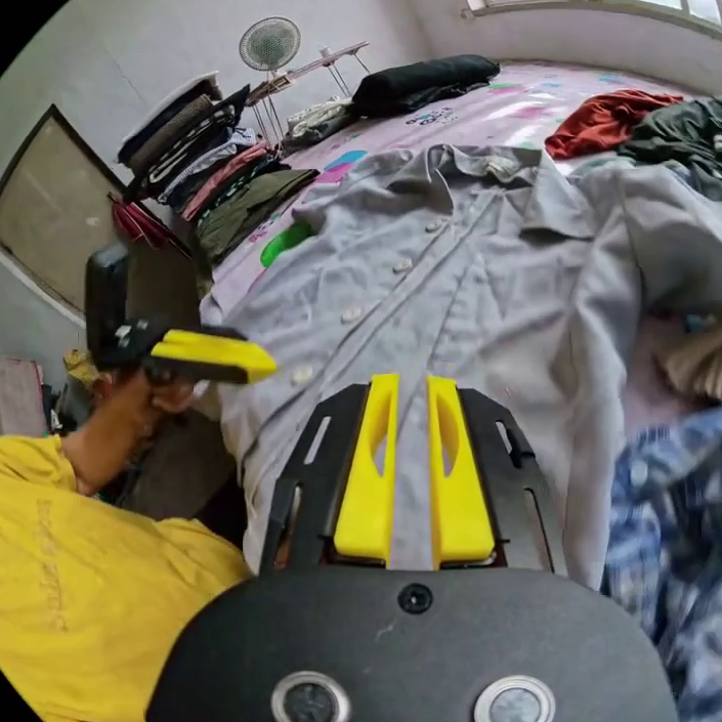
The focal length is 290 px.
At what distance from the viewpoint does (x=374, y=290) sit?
1.113ft

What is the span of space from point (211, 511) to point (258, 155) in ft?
3.249

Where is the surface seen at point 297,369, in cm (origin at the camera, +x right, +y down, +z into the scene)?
(-7.1, 0.9, 31.9)

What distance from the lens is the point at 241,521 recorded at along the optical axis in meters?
0.451

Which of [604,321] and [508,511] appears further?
[604,321]

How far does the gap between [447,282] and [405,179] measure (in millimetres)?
210

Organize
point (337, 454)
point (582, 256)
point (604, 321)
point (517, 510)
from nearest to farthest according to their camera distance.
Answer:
point (517, 510), point (337, 454), point (604, 321), point (582, 256)

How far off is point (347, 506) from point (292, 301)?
1.185 feet

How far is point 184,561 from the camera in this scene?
1.032 feet

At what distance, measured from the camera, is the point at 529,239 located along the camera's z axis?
27.6 centimetres

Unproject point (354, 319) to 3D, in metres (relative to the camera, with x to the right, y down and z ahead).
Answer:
(-0.007, -0.047, 0.322)

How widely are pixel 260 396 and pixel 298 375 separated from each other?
55 millimetres

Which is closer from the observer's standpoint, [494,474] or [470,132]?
[494,474]

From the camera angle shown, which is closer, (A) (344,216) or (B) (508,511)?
(B) (508,511)

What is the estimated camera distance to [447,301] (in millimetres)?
283

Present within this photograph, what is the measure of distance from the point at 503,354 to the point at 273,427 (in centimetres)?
23.5

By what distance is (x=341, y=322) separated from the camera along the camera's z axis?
32.9cm

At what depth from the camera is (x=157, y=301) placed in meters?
1.751

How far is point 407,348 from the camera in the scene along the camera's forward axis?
0.895 ft

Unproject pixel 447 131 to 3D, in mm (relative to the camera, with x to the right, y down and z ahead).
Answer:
(186, -565, 557)

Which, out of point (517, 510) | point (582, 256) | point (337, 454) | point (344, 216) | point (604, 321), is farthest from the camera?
point (344, 216)

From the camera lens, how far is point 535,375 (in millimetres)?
201

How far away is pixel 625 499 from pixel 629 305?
14.8 centimetres
